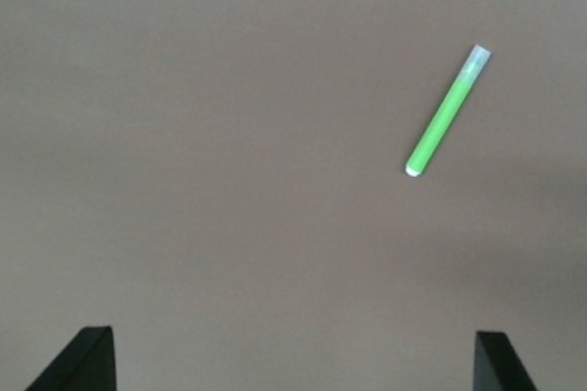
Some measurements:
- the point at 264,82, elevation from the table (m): 0.000
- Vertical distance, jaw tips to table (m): 0.408
